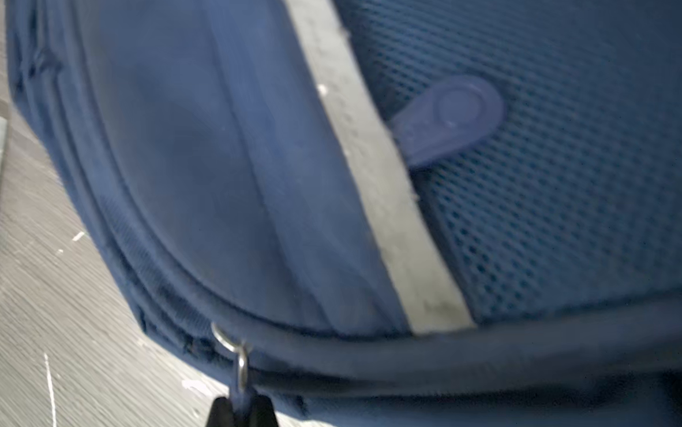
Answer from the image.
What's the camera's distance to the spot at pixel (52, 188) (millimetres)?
215 mm.

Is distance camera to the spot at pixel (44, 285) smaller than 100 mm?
No.

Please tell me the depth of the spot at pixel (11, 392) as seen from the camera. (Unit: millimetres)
220 mm.

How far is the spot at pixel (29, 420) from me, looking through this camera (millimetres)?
219 mm.

